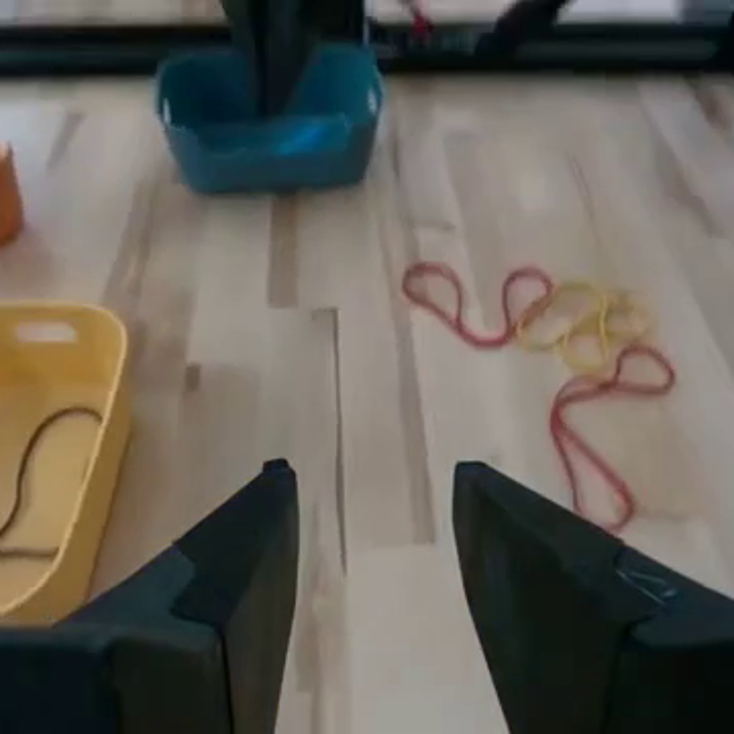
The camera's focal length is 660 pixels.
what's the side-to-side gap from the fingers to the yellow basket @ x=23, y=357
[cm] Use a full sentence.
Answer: To line the gripper up with the yellow basket @ x=23, y=357, it needs to move 16.6 cm left.
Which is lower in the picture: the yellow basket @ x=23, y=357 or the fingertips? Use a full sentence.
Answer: In the picture, the fingertips appear lower than the yellow basket @ x=23, y=357.
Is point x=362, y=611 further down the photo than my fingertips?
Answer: Yes.
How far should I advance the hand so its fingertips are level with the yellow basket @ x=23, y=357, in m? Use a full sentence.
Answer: Along the gripper's pointing direction, the yellow basket @ x=23, y=357 lies ahead of the fingertips by 0.231 m.
